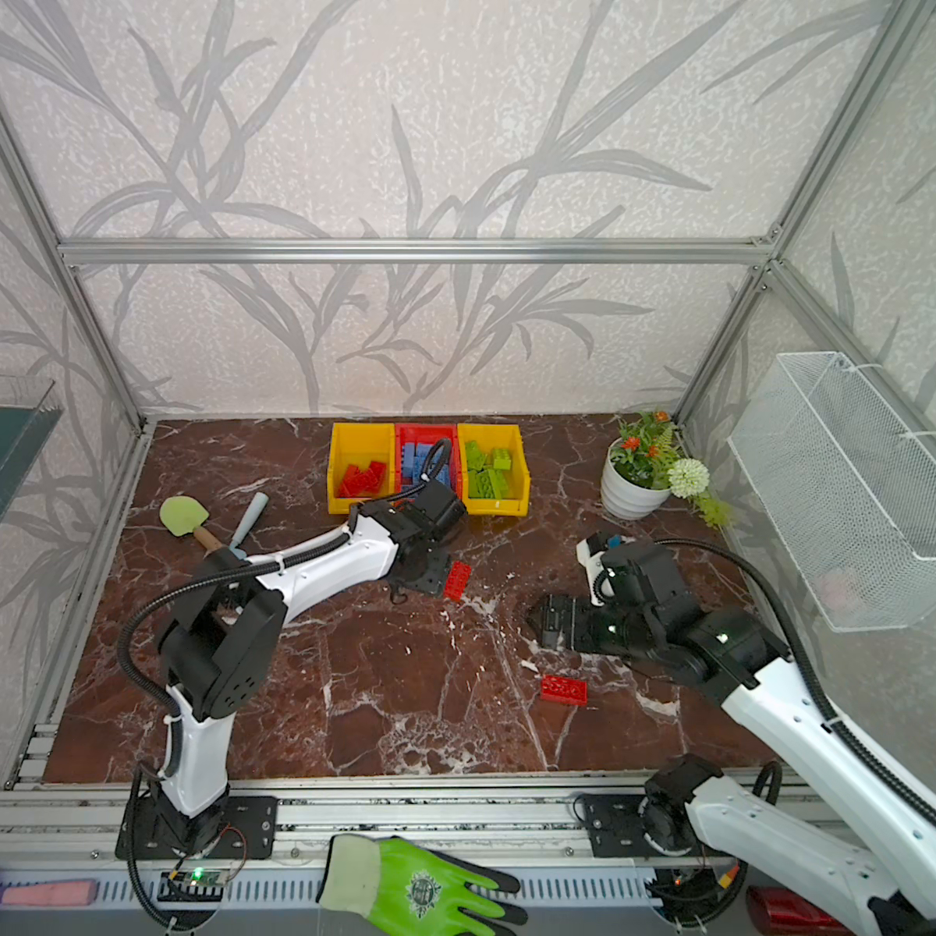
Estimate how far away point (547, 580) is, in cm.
98.7
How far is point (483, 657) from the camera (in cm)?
89.9
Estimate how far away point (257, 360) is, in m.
1.166
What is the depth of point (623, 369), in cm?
118.8
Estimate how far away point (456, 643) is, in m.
0.915
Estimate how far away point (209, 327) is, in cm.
109.6
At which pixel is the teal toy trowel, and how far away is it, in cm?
(257, 504), 106.3 cm
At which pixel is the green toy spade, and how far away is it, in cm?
(181, 516), 107.1 cm
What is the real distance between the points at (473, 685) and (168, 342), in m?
0.840
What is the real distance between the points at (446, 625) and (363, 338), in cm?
56.3
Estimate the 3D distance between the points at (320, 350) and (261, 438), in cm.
22.7
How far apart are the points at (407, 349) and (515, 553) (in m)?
0.447
